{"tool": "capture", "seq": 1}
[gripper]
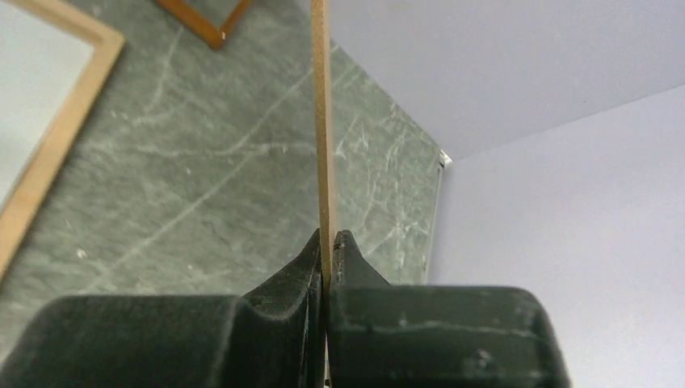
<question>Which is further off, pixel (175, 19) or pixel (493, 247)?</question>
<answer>pixel (493, 247)</answer>
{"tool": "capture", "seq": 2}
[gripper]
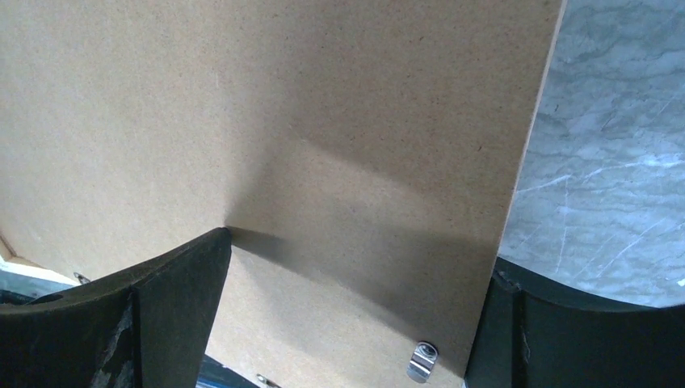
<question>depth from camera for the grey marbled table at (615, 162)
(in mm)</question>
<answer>roughly 178 mm</answer>
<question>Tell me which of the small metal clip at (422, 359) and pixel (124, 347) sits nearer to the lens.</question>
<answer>pixel (124, 347)</answer>
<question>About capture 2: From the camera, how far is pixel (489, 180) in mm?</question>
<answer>roughly 91 mm</answer>
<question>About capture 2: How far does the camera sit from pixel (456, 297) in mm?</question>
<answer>roughly 108 mm</answer>
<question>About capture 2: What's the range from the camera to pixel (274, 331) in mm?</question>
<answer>roughly 171 mm</answer>
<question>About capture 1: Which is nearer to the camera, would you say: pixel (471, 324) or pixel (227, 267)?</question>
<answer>pixel (471, 324)</answer>
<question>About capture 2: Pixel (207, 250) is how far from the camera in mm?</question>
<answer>roughly 122 mm</answer>
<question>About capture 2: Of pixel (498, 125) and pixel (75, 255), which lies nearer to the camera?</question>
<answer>pixel (498, 125)</answer>
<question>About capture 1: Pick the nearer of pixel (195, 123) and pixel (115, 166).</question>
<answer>pixel (115, 166)</answer>
